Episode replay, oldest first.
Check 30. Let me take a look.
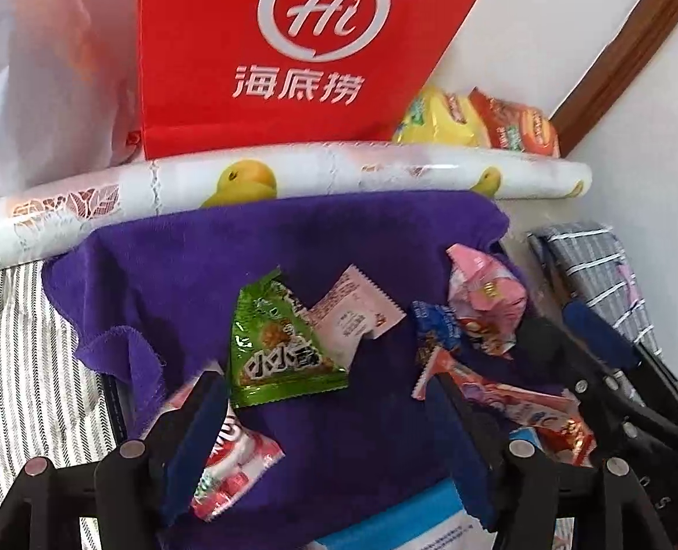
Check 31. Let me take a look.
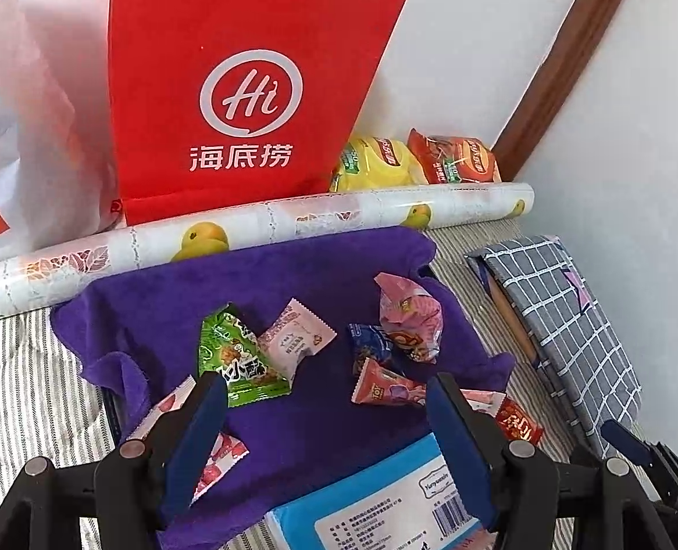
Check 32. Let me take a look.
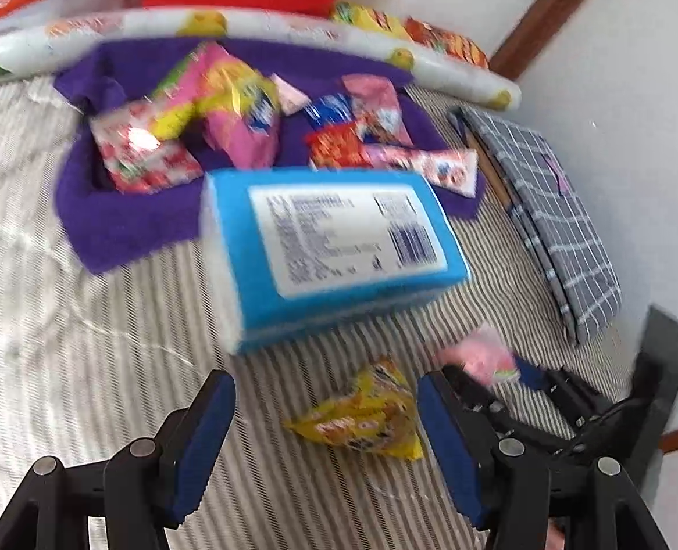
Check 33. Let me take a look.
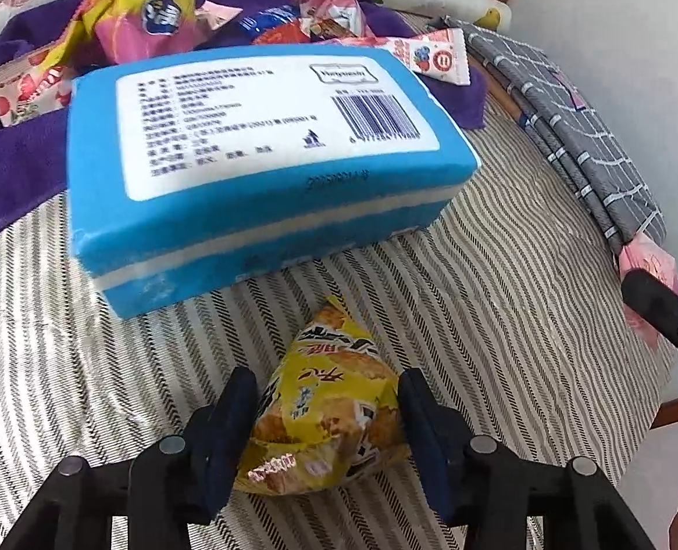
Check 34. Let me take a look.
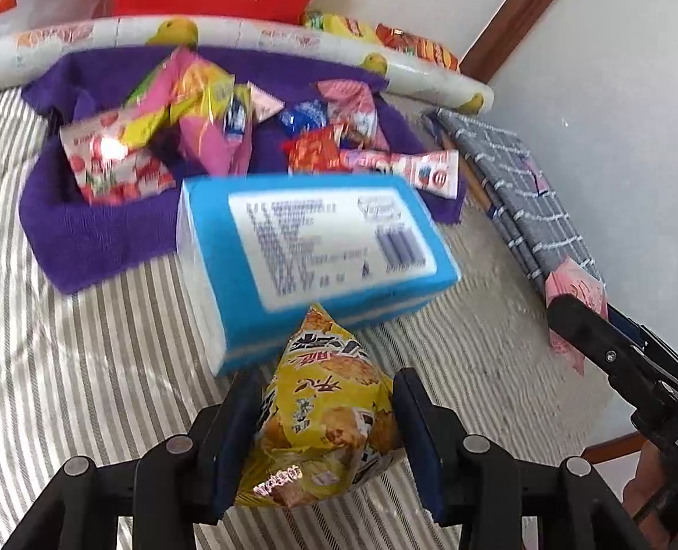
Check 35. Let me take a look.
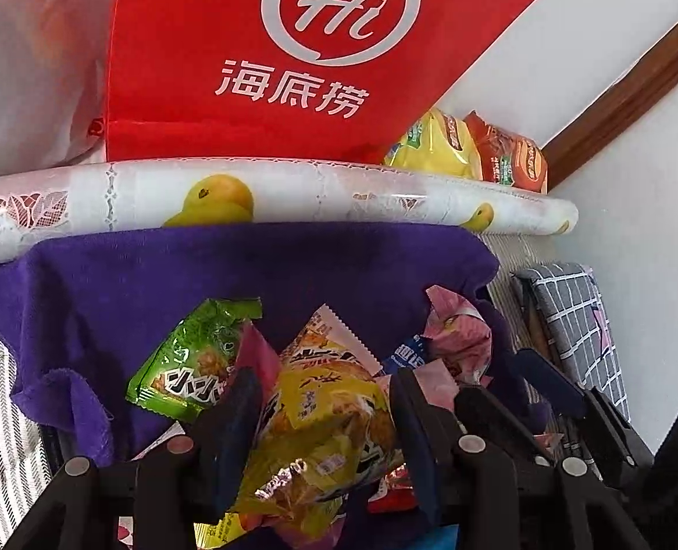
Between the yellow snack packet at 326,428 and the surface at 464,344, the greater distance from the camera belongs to the surface at 464,344.
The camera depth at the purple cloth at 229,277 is 207mm.
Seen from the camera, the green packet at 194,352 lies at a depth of 158mm.
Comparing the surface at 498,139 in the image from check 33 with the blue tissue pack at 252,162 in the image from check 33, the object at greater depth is the surface at 498,139 in the image from check 33.
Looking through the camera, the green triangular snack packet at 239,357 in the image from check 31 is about 244mm away.
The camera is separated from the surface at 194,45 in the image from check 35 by 146mm.
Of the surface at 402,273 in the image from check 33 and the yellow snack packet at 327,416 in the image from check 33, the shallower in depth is the yellow snack packet at 327,416 in the image from check 33.
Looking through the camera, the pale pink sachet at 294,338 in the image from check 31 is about 287mm away.
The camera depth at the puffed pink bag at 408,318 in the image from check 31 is 286mm.
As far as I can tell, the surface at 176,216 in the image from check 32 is 206mm from the camera.
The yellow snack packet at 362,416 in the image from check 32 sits 194mm from the camera.
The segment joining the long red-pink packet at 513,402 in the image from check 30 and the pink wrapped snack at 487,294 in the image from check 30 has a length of 77mm.
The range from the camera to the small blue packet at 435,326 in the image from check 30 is 260mm.
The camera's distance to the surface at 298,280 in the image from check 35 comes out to 236mm.
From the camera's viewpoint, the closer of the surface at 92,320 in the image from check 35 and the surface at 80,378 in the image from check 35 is the surface at 80,378 in the image from check 35.
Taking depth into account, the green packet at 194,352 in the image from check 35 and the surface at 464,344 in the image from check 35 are 167mm apart.
